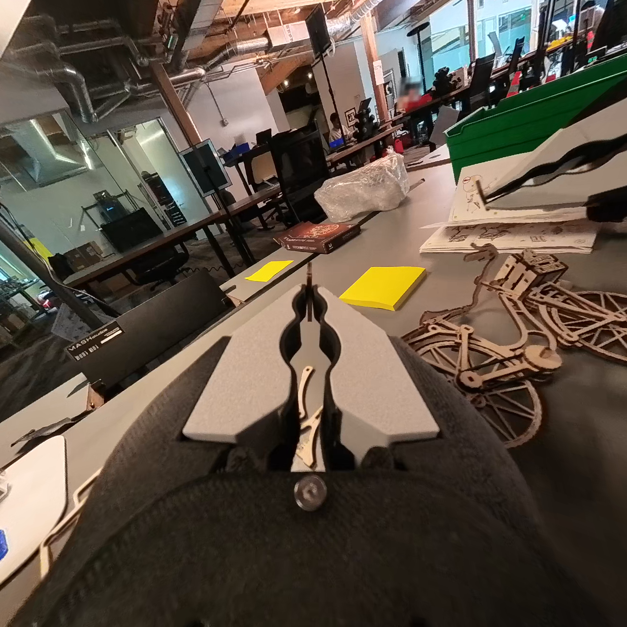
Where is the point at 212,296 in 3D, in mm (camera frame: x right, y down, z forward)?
(-195, -32, 508)

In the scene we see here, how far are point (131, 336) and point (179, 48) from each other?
17.406 ft

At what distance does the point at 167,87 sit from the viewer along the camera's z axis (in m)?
3.991

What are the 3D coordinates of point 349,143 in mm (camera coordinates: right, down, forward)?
(456, -2166, 3352)

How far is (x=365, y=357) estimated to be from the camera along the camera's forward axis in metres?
0.087

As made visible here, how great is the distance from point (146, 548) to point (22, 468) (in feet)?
1.310

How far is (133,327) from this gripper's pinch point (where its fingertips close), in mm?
435

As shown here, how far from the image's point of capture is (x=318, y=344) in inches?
11.00

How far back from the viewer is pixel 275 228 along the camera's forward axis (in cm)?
435.7

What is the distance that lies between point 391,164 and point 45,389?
3.262 metres

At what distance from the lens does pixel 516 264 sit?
0.197m

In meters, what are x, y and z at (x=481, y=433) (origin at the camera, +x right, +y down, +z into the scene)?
(0.041, 0.030, 0.065)

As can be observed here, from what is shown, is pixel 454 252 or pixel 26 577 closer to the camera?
pixel 26 577

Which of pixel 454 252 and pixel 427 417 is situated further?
pixel 454 252

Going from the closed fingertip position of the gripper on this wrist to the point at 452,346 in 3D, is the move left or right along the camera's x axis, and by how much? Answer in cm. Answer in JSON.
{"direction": "right", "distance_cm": 8.9}

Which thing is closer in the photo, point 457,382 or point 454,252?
point 457,382

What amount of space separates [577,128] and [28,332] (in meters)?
6.919

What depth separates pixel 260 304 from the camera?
0.416m

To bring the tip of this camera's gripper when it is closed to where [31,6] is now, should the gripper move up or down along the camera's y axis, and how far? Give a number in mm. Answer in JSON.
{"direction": "up", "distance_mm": 3425}

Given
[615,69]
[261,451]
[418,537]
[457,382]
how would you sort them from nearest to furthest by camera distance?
[418,537] < [261,451] < [457,382] < [615,69]

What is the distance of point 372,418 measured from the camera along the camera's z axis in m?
0.068

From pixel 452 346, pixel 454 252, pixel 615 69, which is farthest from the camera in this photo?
pixel 615 69

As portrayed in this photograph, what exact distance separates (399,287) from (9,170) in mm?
6587

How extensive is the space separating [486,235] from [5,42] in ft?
2.188

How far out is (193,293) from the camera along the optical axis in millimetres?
499

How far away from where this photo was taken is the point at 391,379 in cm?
7.9

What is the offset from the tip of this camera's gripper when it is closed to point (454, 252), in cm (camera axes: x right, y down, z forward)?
(17.5, -6.0, 17.5)
